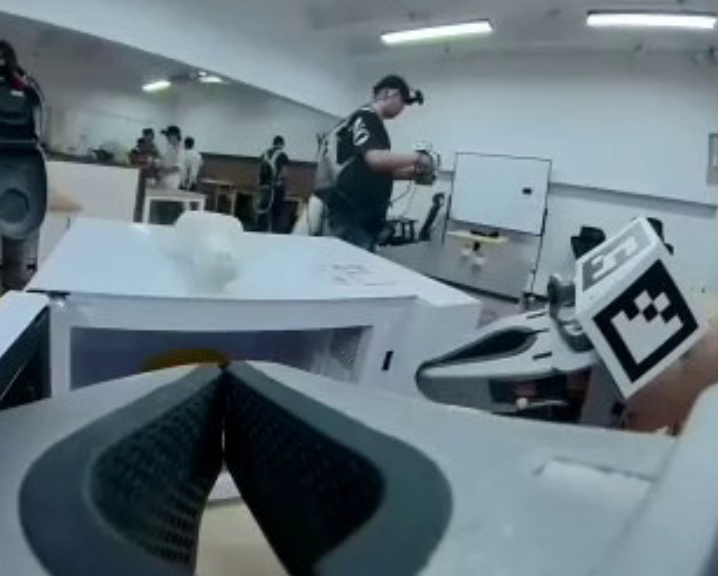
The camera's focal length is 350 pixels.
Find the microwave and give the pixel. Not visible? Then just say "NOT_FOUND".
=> (251, 284)
